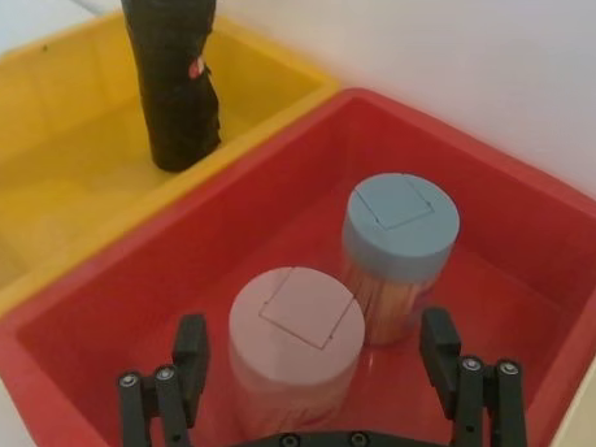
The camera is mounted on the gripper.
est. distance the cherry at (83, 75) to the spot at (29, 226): Cherry not found
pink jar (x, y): (295, 335)
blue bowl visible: False
